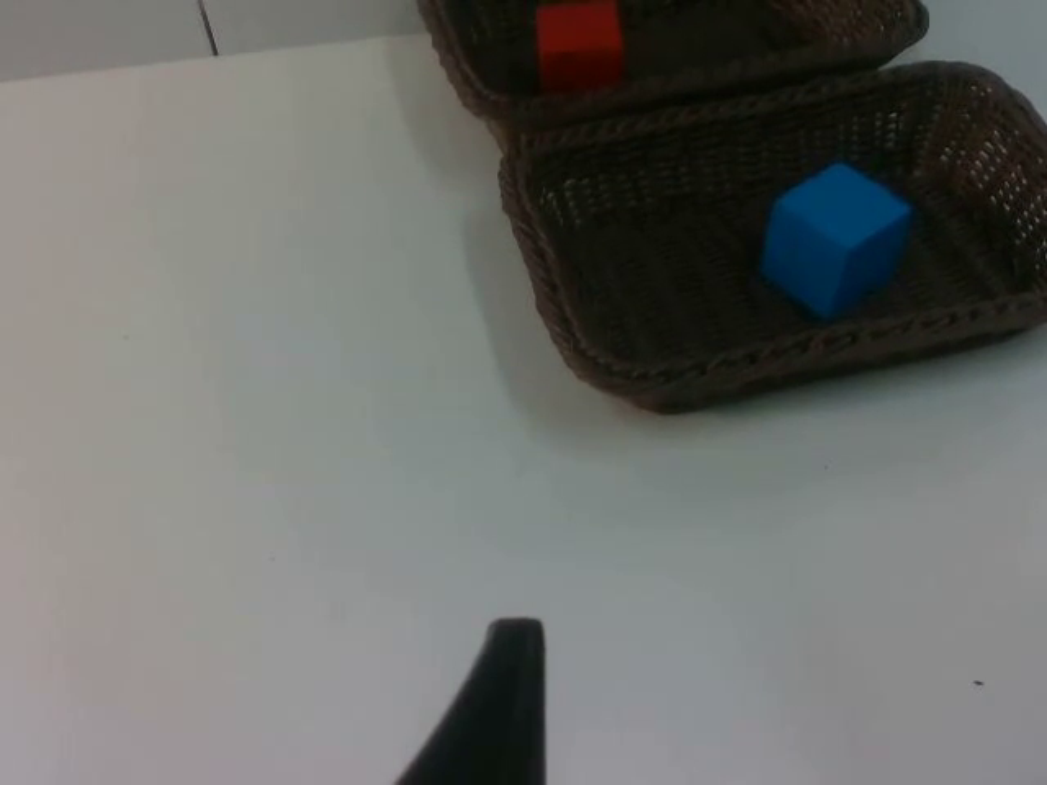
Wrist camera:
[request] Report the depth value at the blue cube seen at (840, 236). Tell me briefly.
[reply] Roughly 49.4cm.
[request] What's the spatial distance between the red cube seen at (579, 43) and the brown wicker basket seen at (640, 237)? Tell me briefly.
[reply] Close to 12.9cm.
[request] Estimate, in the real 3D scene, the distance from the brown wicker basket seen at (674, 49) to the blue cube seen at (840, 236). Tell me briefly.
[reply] Close to 26.2cm.
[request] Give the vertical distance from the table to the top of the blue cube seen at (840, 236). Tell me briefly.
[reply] Its top is 6.5cm up.
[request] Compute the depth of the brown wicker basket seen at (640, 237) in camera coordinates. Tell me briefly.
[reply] Somewhere near 57.1cm.
